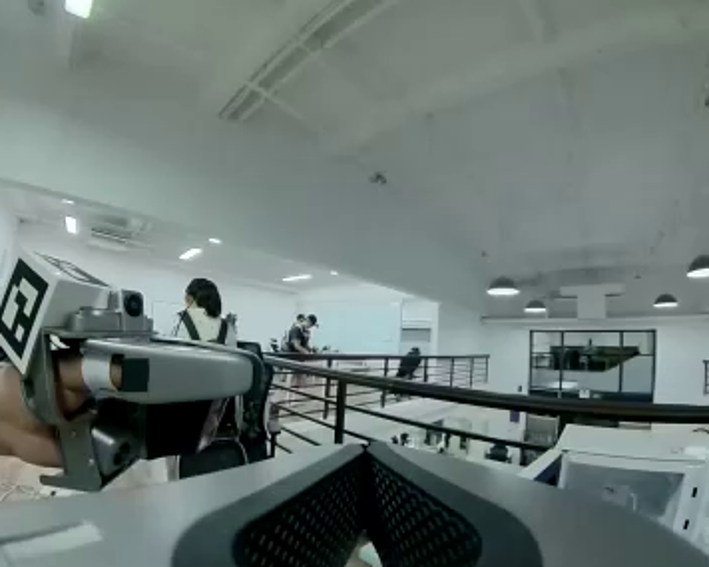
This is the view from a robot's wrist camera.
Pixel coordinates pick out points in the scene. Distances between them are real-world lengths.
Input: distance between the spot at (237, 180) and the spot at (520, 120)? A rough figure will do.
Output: The distance is about 10 feet.
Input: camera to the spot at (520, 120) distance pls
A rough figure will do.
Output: It's 9 feet away.
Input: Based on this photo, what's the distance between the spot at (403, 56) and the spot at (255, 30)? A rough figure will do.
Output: ~4 feet
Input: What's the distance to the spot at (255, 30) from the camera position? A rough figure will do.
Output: I'd say 6 feet.
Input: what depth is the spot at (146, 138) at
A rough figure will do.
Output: 8 feet, roughly.
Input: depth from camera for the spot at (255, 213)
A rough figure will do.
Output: About 11 feet from the camera.
